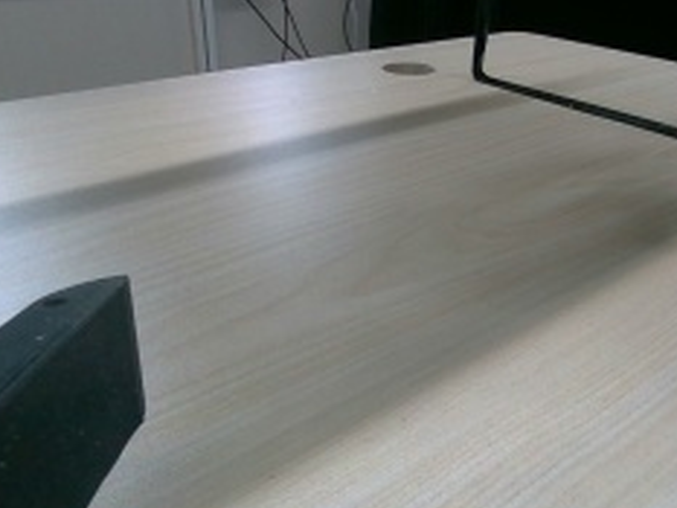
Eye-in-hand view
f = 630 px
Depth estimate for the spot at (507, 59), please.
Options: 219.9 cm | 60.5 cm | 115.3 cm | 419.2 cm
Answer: 60.5 cm
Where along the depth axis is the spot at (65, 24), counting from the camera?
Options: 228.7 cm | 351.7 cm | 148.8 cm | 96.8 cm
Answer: 148.8 cm
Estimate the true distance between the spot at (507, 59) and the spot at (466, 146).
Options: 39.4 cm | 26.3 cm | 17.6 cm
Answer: 26.3 cm
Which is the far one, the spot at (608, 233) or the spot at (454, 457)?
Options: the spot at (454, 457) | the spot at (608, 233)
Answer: the spot at (608, 233)
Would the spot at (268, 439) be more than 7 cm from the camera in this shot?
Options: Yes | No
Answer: Yes
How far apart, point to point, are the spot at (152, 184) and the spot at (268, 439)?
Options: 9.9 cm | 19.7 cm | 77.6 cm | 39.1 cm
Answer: 19.7 cm
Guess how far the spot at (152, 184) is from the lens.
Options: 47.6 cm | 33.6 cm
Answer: 33.6 cm
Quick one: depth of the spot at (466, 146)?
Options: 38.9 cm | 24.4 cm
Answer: 38.9 cm
